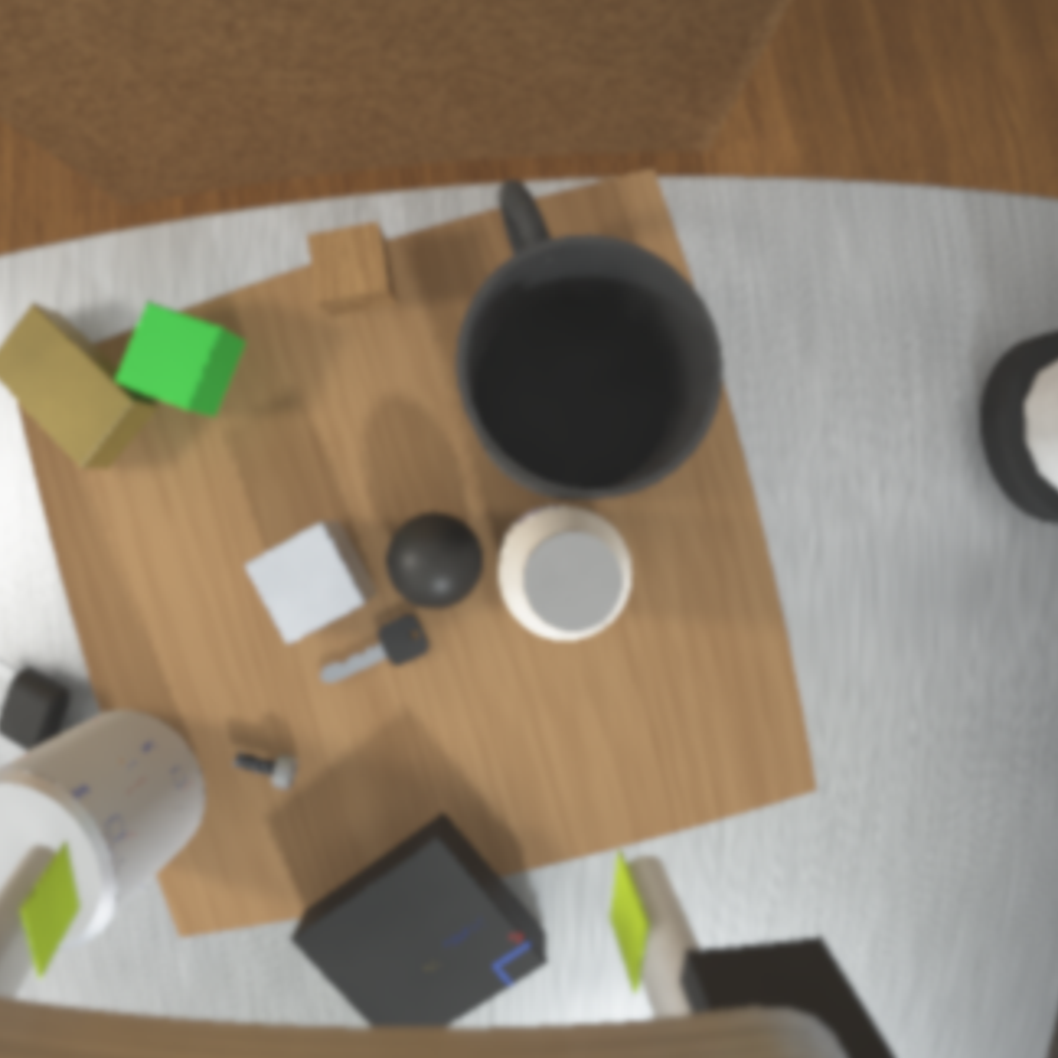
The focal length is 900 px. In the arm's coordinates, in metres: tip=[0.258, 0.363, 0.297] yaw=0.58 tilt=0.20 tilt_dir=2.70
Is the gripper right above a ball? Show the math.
Ball: pixel (435, 560)
Going straight down, the gripper lands at: (458, 619)
Gap right in the image ≈ -0.006 m
Gap up in the image ≈ 0.028 m
Image right, in the arm's axes = (cos(yaw), sin(yaw)) = (cos(0.58), sin(0.58)) = (0.836, 0.548)
Image up, in the arm's axes = (-sin(yaw), cos(yaw)) = (-0.548, 0.836)
Move = gap right × image right + gap up × image up = -0.006 × (0.836, 0.548) + 0.028 × (-0.548, 0.836) = (-0.020, 0.020) m
New position = tip + move = (0.258, 0.363) + (-0.020, 0.020) = (0.238, 0.383) m
Distance to move = √((-0.020)² + 0.020²) = 0.028 m
Lined up (within 0.02 m)? 0.028 ≥ 0.02, so no
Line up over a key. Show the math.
Key: pixel (390, 644)
Going straight down, the gripper lands at: (458, 619)
Gap right in the image ≈ -0.029 m
Gap up in the image ≈ -0.011 m
Image right, in the arm's axes = (cos(yaw), sin(yaw)) = (cos(0.58), sin(0.58)) = (0.836, 0.548)
Image up, in the arm's axes = (-sin(yaw), cos(yaw)) = (-0.548, 0.836)
Move = gap right × image right + gap up × image up = -0.029 × (0.836, 0.548) + (-0.011) × (-0.548, 0.836) = (-0.018, -0.025) m
New position = tip + move = (0.258, 0.363) + (-0.018, -0.025) = (0.240, 0.338) m
Distance to move = √((-0.018)² + (-0.025)²) = 0.031 m
Lined up to begin with (within 0.02 m)? 0.031 ≥ 0.02, so no
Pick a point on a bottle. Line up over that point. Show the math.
Bottle: pixel (563, 573)
Going straight down, the gripper lands at: (458, 619)
Gap right in the image ≈ 0.038 m
Gap up in the image ≈ 0.029 m
Image right, in the arm's axes = (cos(yaw), sin(yaw)) = (cos(0.58), sin(0.58)) = (0.836, 0.548)
Image up, in the arm's axes = (-sin(yaw), cos(yaw)) = (-0.548, 0.836)
Move = gap right × image right + gap up × image up = 0.038 × (0.836, 0.548) + 0.029 × (-0.548, 0.836) = (0.016, 0.045) m
New position = tip + move = (0.258, 0.363) + (0.016, 0.045) = (0.274, 0.408) m
Distance to move = √(0.016² + 0.045²) = 0.048 m
Lined up to begin with (within 0.02 m)? 0.048 ≥ 0.02, so no
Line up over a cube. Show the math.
Cube: pixel (311, 579)
Going straight down, the gripper lands at: (458, 619)
Gap right in the image ≈ -0.055 m
Gap up in the image ≈ 0.020 m
Image right, in the arm's axes = (cos(yaw), sin(yaw)) = (cos(0.58), sin(0.58)) = (0.836, 0.548)
Image up, in the arm's axes = (-sin(yaw), cos(yaw)) = (-0.548, 0.836)
Move = gap right × image right + gap up × image up = -0.055 × (0.836, 0.548) + 0.020 × (-0.548, 0.836) = (-0.057, -0.013) m
New position = tip + move = (0.258, 0.363) + (-0.057, -0.013) = (0.201, 0.350) m
Distance to move = √((-0.057)² + (-0.013)²) = 0.058 m
Lined up to begin with (within 0.02 m)? 0.058 ≥ 0.02, so no
